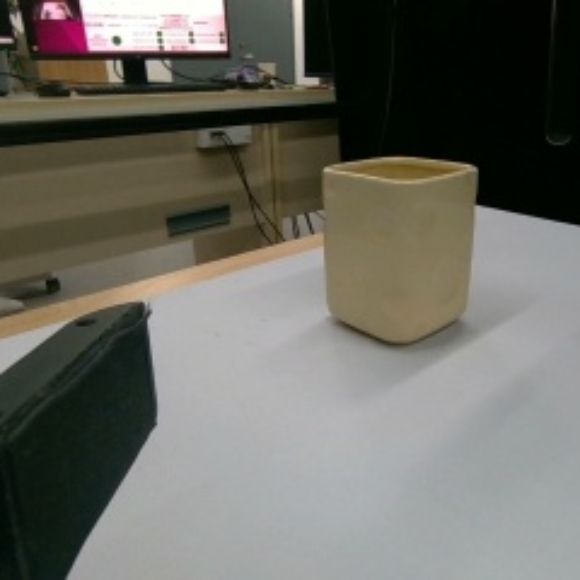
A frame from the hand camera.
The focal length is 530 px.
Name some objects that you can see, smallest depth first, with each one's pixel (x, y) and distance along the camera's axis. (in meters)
beige ceramic cup: [399, 230]; 0.309 m
white power outlet: [233, 134]; 1.546 m

